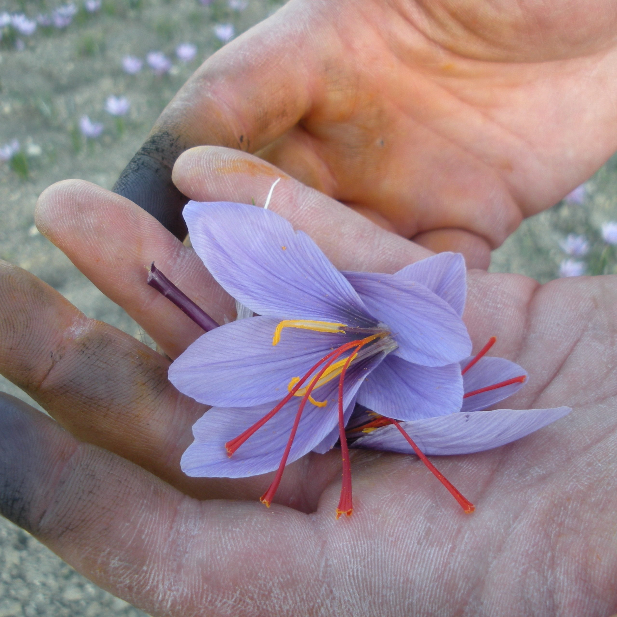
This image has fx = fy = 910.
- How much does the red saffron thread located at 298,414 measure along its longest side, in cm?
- around 3.9 cm
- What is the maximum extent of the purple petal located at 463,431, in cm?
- around 4.3 cm
